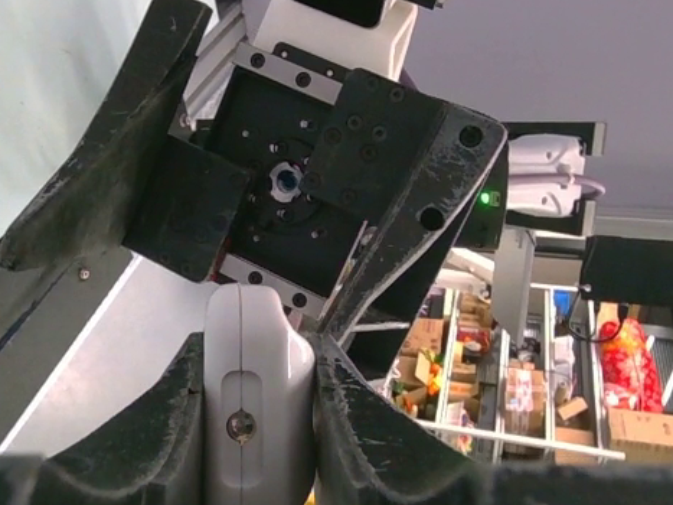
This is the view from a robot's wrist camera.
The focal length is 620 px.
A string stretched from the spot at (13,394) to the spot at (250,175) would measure 13 in.
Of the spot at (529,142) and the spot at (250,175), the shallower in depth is the spot at (250,175).
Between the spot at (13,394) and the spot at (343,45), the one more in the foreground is the spot at (343,45).
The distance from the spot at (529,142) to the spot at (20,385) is 17 in.
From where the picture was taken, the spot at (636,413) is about 164 in away.
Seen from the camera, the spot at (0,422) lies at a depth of 17 in.
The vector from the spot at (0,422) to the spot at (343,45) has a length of 15 in.
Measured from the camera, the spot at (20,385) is 18 in away.
